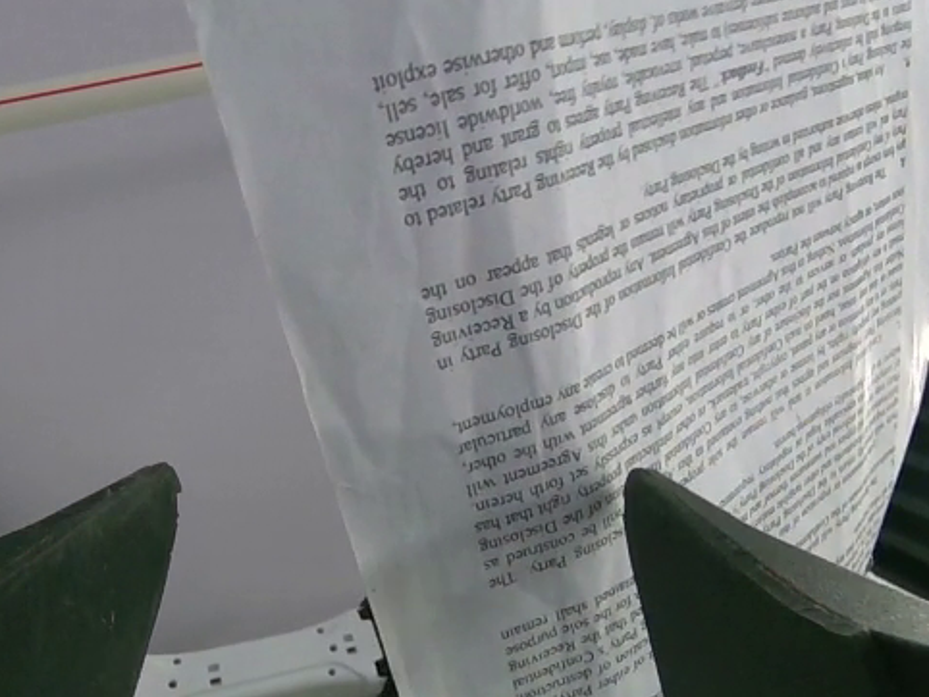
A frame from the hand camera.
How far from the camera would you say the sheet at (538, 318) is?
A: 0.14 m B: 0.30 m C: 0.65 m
A

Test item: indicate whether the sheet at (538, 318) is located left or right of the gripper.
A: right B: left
A

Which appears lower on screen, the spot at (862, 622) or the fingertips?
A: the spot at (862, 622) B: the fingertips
A

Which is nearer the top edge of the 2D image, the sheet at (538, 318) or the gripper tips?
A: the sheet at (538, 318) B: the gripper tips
A

